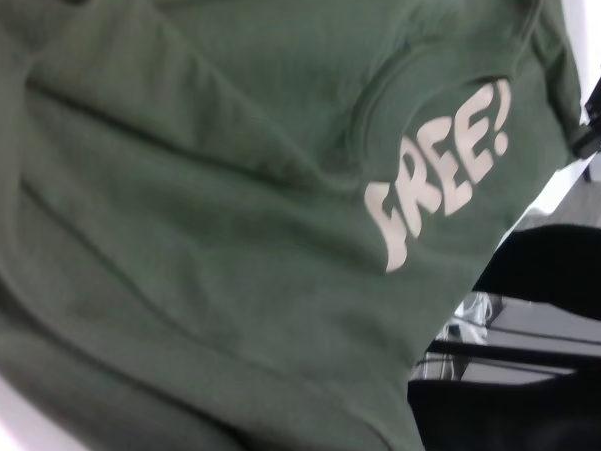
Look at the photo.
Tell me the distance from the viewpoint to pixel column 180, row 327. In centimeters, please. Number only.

20

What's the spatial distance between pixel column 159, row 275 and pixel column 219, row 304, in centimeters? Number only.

3

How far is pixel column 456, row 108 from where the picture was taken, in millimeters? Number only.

379

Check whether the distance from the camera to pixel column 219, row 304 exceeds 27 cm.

No.

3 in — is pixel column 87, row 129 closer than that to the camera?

No.

